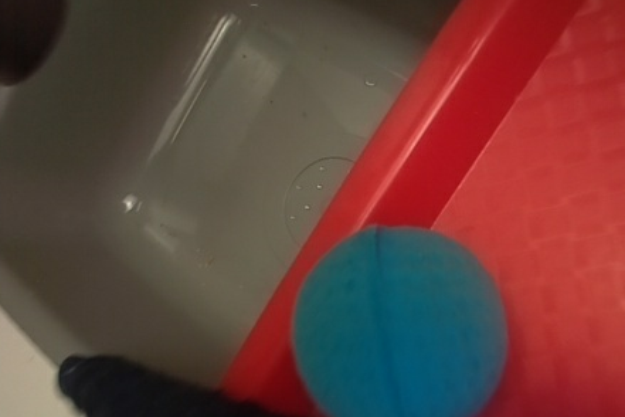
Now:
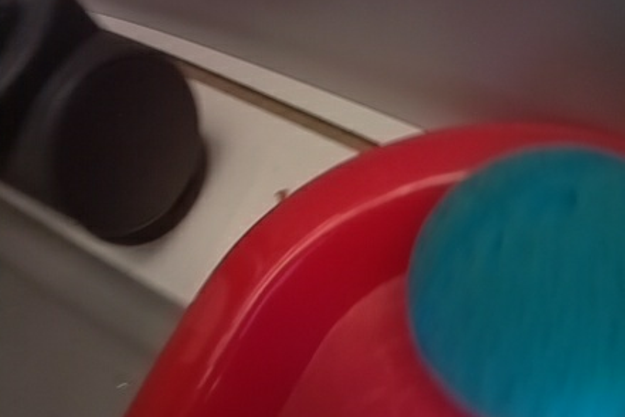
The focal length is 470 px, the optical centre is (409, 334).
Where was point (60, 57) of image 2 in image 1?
out of view
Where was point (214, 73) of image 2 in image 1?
out of view
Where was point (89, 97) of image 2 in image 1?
out of view
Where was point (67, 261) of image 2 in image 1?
out of view
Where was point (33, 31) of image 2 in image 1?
out of view
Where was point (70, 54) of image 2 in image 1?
out of view
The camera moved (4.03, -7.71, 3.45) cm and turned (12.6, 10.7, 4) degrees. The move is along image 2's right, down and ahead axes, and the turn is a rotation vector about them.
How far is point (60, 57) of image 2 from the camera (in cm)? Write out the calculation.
Match in image 1: out of view, so can't triangulate
Depth ≈ 6.6 cm
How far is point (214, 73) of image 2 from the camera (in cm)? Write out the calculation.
Match in image 1: out of view, so can't triangulate
Depth ≈ 11.0 cm
